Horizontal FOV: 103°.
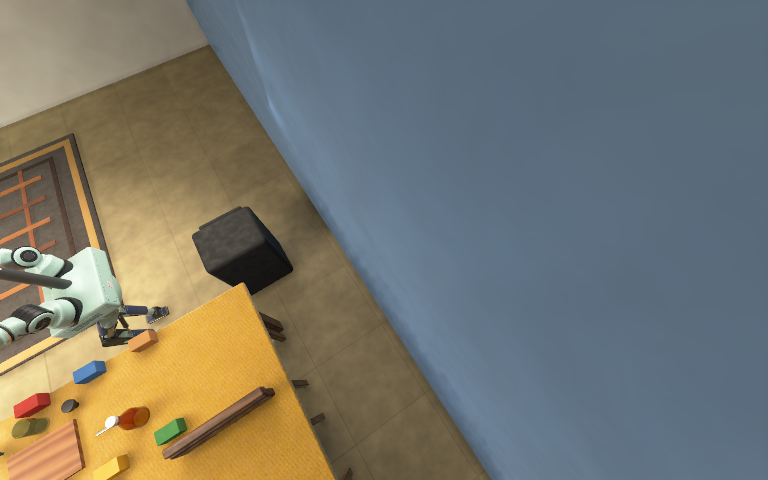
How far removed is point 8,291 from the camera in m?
2.44

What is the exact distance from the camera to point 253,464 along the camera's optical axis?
4.396 ft

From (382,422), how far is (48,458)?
1637 millimetres

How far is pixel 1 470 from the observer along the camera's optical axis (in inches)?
53.44

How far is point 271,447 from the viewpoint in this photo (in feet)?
4.47

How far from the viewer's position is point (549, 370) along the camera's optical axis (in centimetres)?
41.9

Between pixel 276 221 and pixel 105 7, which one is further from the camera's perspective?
pixel 105 7

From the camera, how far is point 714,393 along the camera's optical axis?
8.49 inches

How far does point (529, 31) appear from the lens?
0.19 m

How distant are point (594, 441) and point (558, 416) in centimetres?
6.3

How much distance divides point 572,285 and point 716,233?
13.1cm

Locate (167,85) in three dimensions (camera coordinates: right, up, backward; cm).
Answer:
(-240.3, 171.5, -340.9)

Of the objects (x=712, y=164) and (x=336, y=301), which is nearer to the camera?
(x=712, y=164)

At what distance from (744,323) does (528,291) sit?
0.616 ft

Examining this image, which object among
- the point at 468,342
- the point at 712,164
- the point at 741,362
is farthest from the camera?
the point at 468,342

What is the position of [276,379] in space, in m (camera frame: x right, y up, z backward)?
(-0.517, -0.670, -1.476)

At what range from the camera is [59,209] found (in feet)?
9.06

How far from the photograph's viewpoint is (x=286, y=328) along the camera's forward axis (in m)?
2.30

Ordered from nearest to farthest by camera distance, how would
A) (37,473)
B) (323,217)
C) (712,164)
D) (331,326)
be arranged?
(712,164), (37,473), (331,326), (323,217)

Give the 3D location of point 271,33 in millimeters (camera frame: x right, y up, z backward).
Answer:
(-284, 521, -775)

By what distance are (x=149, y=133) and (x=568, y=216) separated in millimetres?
3983

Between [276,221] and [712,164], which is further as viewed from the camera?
[276,221]

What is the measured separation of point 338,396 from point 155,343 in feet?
3.76
